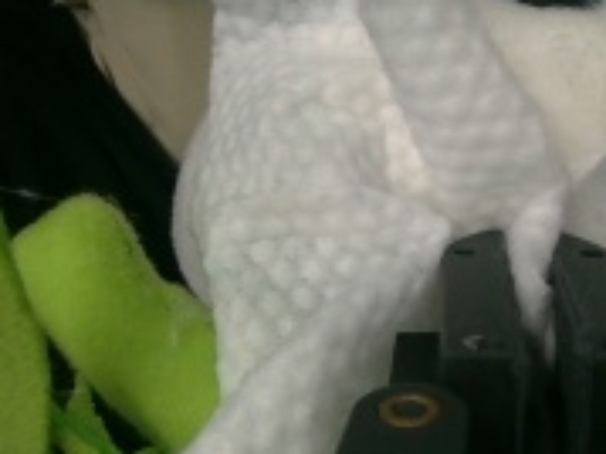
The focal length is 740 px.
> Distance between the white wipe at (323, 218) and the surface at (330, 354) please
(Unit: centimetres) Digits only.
1.9
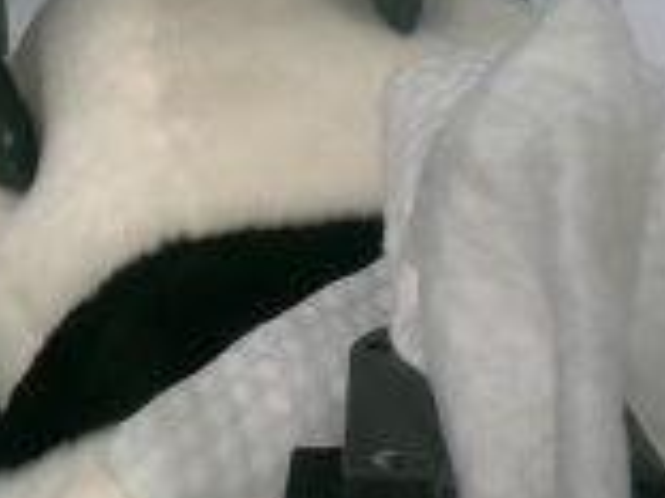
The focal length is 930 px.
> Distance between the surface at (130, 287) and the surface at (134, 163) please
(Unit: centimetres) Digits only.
2.2
